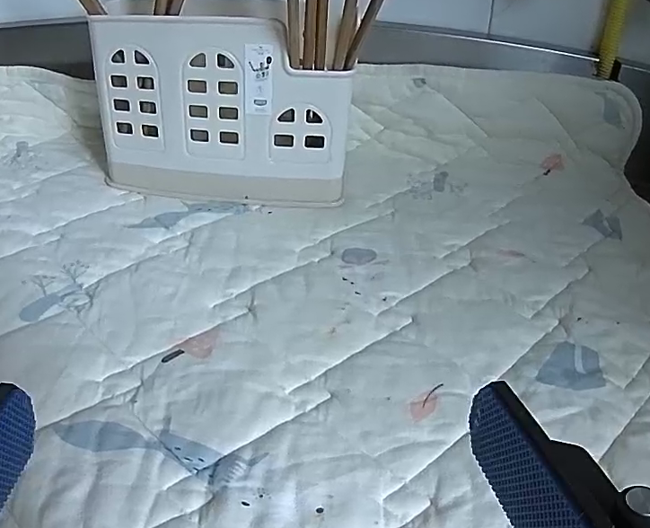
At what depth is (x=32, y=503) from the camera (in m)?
0.203

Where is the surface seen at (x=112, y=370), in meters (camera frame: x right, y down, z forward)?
(-0.111, 0.057, 0.273)

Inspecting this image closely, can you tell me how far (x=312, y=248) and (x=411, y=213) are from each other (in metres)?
0.092

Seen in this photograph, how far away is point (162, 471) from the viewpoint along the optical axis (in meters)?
0.229

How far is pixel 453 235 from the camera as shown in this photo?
398 millimetres

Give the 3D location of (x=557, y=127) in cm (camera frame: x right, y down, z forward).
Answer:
(22.4, -12.5, 48.1)

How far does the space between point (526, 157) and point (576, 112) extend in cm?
6.7

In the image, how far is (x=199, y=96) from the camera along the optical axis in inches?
14.44

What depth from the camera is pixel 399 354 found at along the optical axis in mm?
301

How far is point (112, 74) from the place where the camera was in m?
0.364

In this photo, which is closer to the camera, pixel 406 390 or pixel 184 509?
pixel 184 509

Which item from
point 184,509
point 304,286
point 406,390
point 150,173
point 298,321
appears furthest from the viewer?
point 150,173

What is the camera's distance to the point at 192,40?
341mm

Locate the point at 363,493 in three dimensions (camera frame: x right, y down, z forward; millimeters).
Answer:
(19, 101, 230)

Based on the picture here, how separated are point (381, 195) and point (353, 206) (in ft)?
0.102

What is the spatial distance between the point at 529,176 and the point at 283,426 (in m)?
0.343

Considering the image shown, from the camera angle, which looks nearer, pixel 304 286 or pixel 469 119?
pixel 304 286

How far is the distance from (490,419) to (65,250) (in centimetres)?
32.6

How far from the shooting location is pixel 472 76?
1.502 ft

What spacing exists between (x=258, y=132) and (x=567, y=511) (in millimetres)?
348

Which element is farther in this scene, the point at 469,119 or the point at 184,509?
the point at 469,119

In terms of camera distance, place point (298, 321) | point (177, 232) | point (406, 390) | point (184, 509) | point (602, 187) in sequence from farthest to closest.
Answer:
point (602, 187) > point (177, 232) > point (298, 321) > point (406, 390) > point (184, 509)

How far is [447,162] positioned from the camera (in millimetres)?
489
